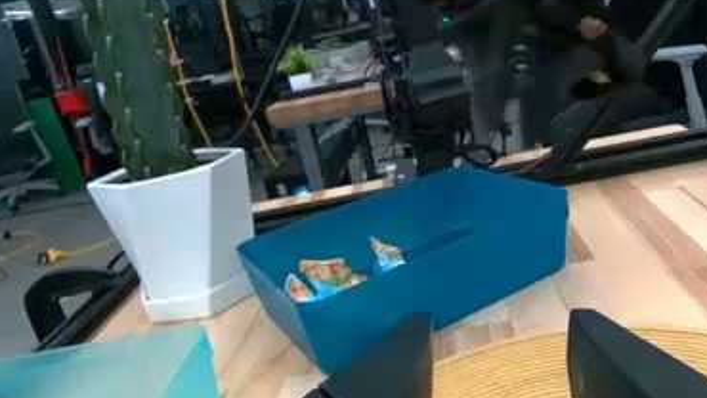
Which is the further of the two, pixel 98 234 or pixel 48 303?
pixel 98 234

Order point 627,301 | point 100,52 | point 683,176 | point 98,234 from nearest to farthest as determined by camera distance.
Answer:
1. point 627,301
2. point 100,52
3. point 683,176
4. point 98,234

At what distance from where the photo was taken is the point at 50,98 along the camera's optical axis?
444.6cm

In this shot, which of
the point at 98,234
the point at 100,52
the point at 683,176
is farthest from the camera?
the point at 98,234

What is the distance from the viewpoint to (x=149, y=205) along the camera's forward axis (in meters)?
0.592

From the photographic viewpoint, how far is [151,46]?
0.587 metres

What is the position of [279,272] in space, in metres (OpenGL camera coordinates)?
(-0.068, -0.071, -0.606)

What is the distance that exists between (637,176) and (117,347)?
0.576 meters

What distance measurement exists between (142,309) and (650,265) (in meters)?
0.503

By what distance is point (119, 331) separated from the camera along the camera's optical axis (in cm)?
63.2

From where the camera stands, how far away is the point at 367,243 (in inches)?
25.12

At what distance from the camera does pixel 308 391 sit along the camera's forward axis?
0.455m

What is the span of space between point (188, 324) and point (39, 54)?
170.29 inches

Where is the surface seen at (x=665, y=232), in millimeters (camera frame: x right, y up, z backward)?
(295, -31, -548)

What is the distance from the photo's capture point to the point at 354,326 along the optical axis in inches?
17.73

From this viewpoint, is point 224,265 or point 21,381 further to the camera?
point 224,265

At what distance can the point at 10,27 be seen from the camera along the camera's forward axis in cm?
434.5

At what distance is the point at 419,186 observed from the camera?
651mm

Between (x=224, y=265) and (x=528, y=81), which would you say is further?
(x=224, y=265)

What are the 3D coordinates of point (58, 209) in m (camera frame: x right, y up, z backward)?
(-2.008, -0.081, -4.611)

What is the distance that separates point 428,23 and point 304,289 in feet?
1.062

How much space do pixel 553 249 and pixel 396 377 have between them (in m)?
0.478

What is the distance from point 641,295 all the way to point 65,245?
12.396 ft
